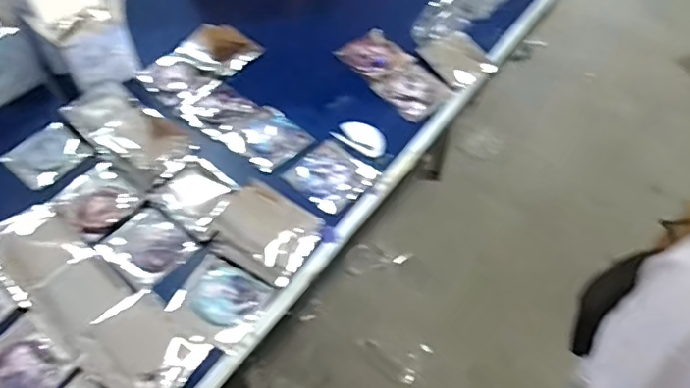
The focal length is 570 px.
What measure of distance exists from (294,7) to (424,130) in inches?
15.82

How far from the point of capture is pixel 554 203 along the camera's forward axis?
181.0 cm

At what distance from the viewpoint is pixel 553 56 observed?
1.96m

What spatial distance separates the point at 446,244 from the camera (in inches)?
64.86

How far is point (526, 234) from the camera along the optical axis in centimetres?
171.7

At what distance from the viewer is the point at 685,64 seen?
2.34 meters

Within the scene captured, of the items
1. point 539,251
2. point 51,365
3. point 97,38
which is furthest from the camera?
point 539,251

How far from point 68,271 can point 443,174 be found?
1.24 m

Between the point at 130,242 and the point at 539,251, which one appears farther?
the point at 539,251

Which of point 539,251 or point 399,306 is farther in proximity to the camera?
point 539,251

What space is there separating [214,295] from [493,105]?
1.45m

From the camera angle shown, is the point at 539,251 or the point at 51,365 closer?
the point at 51,365

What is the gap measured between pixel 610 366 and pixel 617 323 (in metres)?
0.06

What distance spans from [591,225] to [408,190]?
58.5 cm

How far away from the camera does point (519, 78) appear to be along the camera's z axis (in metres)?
1.92

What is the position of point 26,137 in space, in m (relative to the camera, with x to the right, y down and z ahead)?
(-0.470, -0.083, 0.822)

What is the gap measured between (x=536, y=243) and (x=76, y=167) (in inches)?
52.36

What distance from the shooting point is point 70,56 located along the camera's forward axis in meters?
0.83

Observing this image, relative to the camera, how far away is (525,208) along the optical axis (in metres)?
1.78

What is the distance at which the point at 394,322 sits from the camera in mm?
1472

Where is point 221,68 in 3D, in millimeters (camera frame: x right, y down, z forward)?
(-198, -201, 907)

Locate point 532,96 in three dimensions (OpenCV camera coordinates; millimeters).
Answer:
(617, -321, 1920)

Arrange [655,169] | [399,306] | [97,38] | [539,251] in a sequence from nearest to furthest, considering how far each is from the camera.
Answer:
[97,38], [399,306], [539,251], [655,169]
